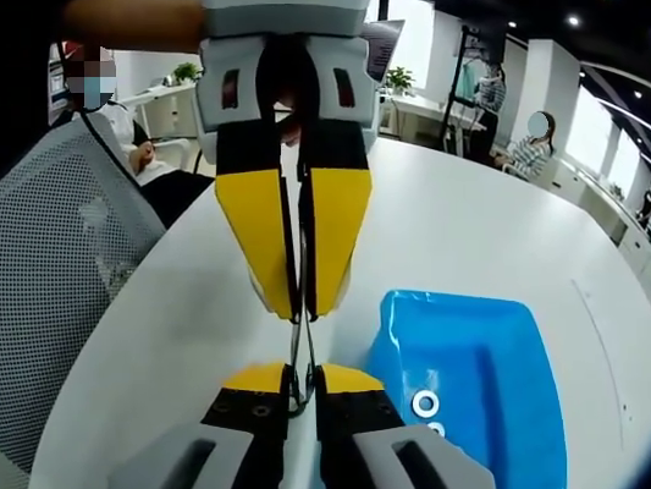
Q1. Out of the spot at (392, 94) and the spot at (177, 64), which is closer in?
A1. the spot at (392, 94)

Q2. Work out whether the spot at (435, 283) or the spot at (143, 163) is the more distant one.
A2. the spot at (143, 163)

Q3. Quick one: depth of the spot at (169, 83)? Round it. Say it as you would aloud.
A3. two hundred fifty-eight centimetres

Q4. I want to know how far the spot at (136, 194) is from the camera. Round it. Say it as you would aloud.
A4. twenty-one centimetres

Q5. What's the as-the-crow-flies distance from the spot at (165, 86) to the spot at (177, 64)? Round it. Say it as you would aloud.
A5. seventy-two centimetres

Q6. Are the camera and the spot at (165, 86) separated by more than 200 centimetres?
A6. yes

